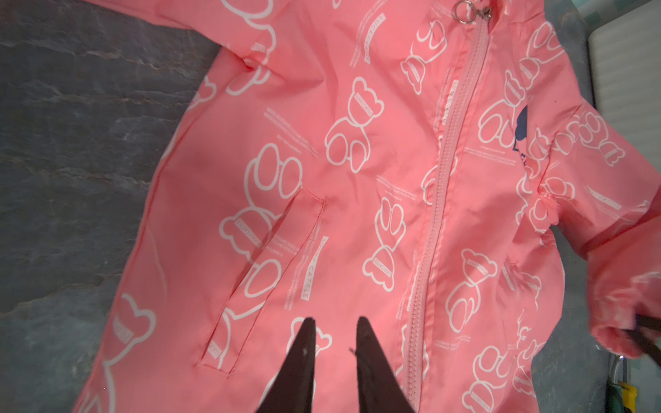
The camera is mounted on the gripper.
- If this image loads line by line from the top down, which of the zipper at (411,386) or the coral-pink jacket at (389,142) appears on screen first?
- The coral-pink jacket.
- Looking from the bottom of the picture upward, is the zipper at (411,386) seen earlier than the coral-pink jacket at (389,142)?
- Yes.
- Which of the gripper's sides, right or left, faces away from the sleeve at (597,182) from the wrist camera's view?
- Left.
- Approaching the sleeve at (597,182) to sweep it over to the coral-pink jacket at (389,142): come at it from the left or right, in camera terms?
- Right.
- Are both of these false from the camera's view: 'the zipper at (411,386) is right of the gripper' and 'the gripper is left of the zipper at (411,386)'?
- No.
